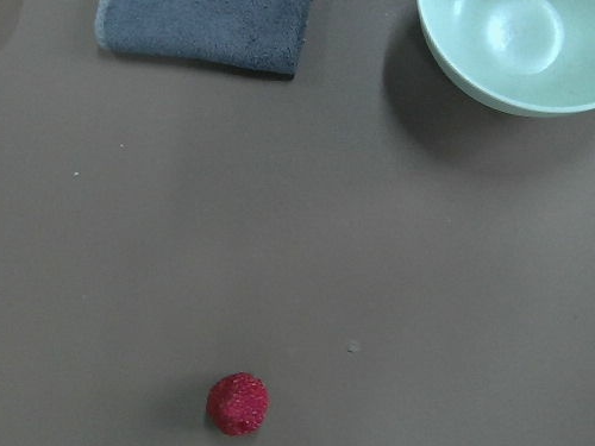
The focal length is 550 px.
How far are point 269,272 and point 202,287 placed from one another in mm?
39

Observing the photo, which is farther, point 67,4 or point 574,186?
point 67,4

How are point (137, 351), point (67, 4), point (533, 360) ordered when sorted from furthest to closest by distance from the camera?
1. point (67, 4)
2. point (137, 351)
3. point (533, 360)

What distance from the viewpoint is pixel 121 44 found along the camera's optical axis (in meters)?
0.332

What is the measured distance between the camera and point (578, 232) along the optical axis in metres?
0.306

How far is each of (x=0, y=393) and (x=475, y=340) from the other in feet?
0.892

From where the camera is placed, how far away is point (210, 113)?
33.3cm

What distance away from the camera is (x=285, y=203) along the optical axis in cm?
32.3

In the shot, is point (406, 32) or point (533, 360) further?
point (406, 32)

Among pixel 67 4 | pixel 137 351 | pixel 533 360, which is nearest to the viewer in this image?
pixel 533 360

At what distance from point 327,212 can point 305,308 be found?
0.187 ft

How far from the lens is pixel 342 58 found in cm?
32.9

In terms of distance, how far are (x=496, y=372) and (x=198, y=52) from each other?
0.253m

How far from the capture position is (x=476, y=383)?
30.4cm

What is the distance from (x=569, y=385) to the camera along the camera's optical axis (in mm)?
299

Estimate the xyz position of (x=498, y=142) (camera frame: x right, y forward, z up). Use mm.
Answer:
(118, 315, 48)

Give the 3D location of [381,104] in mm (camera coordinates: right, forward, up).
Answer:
(50, 324, 71)

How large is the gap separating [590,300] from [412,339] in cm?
10.3

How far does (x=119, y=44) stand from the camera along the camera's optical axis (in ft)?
1.090

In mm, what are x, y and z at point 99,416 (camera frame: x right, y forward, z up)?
(-111, 321, -109)

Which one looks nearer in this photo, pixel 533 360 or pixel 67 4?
pixel 533 360

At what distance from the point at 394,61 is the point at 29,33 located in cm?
22.9

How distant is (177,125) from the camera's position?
0.334 m
